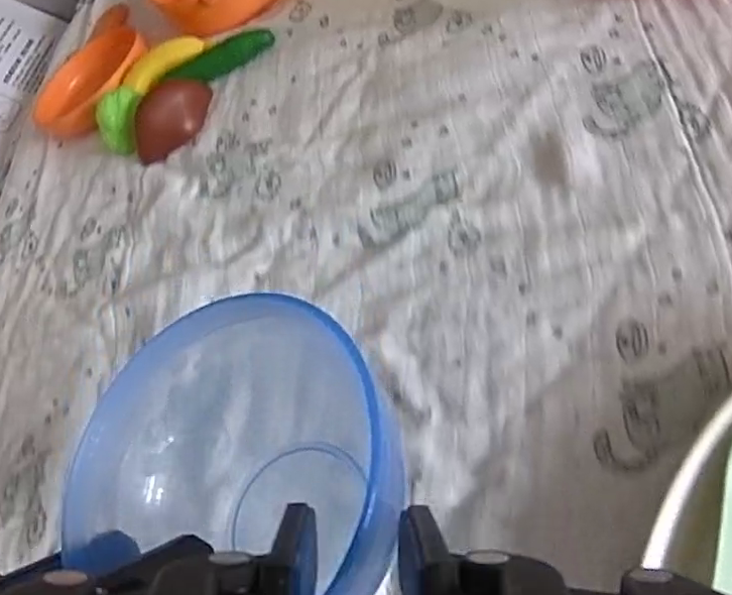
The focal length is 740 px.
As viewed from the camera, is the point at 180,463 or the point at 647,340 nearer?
the point at 180,463

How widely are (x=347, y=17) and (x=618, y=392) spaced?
262mm

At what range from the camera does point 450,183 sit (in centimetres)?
30.3

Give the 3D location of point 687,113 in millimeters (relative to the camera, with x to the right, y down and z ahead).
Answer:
(125, -73, 269)

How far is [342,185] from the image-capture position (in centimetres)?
32.7

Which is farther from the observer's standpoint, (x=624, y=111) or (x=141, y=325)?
(x=141, y=325)

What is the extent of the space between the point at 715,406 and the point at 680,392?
0.042 ft

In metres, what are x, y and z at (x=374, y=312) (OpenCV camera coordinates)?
(0.003, 0.006, 0.288)

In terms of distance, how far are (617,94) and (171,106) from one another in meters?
0.237

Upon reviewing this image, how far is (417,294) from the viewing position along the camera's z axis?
0.282m

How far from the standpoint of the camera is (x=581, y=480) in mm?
219

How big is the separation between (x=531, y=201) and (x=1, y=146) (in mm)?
486

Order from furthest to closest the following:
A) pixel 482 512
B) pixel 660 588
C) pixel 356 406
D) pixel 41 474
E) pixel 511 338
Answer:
pixel 41 474 > pixel 511 338 > pixel 482 512 > pixel 356 406 > pixel 660 588

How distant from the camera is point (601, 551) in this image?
20.5 centimetres

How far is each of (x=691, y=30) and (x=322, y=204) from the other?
0.589 ft

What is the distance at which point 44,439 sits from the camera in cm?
34.1

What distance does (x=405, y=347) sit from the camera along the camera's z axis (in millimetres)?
273

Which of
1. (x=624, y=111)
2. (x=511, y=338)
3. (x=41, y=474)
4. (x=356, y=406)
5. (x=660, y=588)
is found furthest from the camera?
(x=41, y=474)

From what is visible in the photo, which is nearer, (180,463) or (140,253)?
(180,463)

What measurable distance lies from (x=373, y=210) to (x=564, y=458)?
133 millimetres

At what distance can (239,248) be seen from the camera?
0.341 m

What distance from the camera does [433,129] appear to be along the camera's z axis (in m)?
0.319

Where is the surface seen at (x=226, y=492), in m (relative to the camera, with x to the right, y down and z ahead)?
(-0.034, 0.047, 0.177)
